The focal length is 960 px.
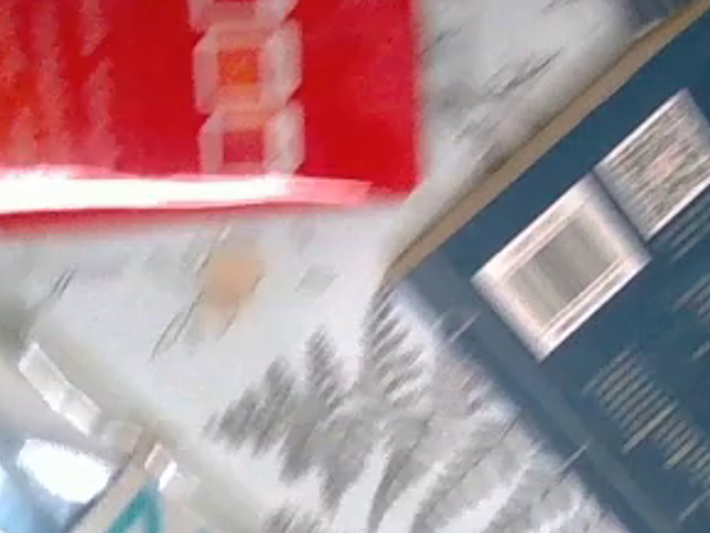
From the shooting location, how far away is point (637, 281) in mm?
231

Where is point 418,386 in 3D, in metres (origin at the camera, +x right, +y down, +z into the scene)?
(0.016, 0.029, 0.235)

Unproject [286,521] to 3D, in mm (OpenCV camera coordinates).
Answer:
(-16, 62, 236)

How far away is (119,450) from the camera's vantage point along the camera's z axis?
0.724 ft

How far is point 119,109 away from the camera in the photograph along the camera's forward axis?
0.193 m

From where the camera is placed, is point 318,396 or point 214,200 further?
point 318,396

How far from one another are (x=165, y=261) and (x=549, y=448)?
0.107 m

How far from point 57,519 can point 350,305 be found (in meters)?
0.081

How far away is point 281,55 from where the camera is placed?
0.198 metres

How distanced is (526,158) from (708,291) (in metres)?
0.061

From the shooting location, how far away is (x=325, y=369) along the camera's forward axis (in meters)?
0.228

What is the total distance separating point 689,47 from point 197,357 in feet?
0.438

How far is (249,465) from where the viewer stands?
23.0cm

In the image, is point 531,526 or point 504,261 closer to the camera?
point 504,261

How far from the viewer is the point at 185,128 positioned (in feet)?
0.648

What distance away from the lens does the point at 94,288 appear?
0.689 feet

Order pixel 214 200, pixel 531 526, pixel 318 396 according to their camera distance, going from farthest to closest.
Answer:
pixel 531 526, pixel 318 396, pixel 214 200

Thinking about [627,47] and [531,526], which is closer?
[627,47]

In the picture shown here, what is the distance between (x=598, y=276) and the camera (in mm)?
229

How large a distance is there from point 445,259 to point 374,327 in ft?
0.080

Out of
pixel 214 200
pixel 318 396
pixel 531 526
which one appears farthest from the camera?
pixel 531 526

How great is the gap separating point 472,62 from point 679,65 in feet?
0.160

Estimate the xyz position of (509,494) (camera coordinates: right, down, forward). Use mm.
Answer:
(41, 60, 250)
